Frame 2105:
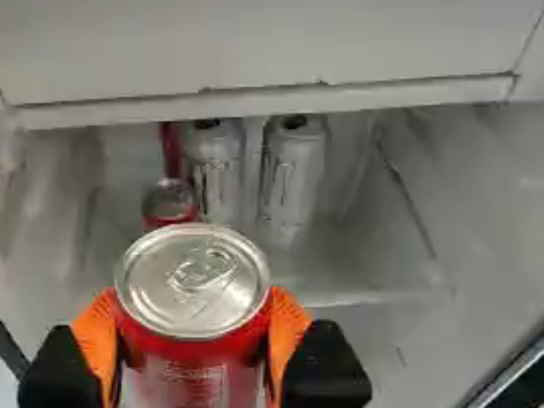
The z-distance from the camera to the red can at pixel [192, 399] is 6.7 inches.
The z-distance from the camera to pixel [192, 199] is 18.1 inches.
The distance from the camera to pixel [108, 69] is 10.8 inches.
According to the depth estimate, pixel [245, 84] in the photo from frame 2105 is 12.0 inches from the camera.
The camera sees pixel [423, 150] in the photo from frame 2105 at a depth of 22.8 inches.
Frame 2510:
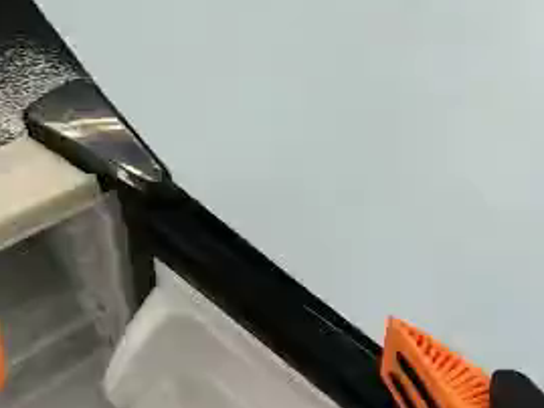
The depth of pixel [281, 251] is 48.1 inches.
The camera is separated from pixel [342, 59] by 66.0 inches.
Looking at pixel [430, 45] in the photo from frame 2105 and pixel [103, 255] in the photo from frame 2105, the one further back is pixel [103, 255] in the photo from frame 2105.
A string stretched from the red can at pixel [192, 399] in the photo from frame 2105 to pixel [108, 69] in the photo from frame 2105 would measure 7.6 inches.
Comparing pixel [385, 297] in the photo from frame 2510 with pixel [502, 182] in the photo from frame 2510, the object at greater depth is pixel [502, 182] in the photo from frame 2510.
